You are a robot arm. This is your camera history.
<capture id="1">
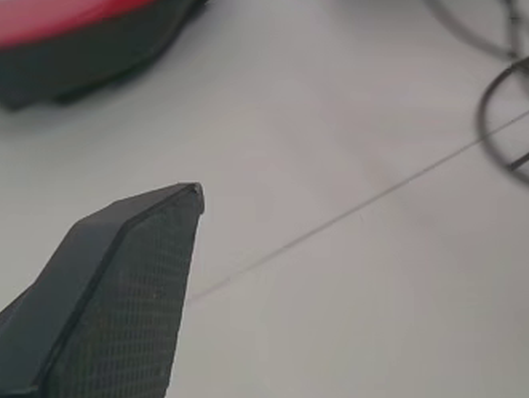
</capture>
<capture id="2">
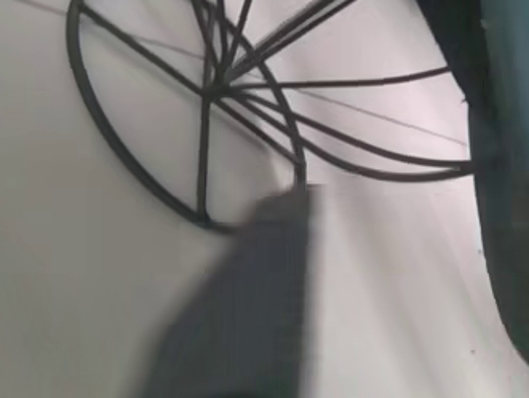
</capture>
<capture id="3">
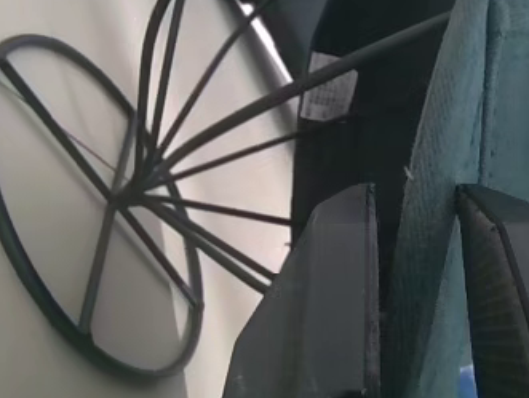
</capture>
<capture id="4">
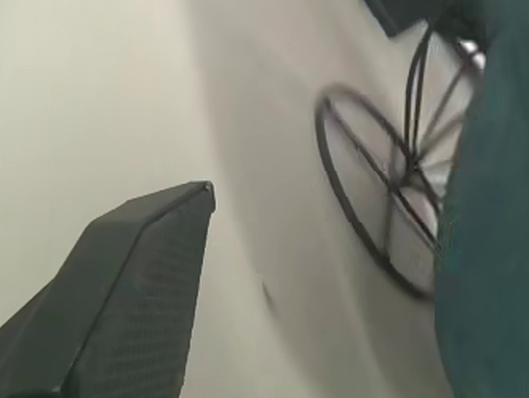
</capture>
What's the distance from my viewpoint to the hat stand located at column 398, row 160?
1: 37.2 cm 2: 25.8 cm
1
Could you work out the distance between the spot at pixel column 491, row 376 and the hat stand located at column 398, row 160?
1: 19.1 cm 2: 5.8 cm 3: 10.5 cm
1
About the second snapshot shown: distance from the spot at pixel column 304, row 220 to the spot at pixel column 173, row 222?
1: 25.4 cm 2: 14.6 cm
2
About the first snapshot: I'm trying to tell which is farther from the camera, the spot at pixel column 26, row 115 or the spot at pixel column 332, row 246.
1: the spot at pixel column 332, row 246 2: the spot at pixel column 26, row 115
2
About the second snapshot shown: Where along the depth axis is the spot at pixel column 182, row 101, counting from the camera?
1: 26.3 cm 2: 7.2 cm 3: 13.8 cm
1
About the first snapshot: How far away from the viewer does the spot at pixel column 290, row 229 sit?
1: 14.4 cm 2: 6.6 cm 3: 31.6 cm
3
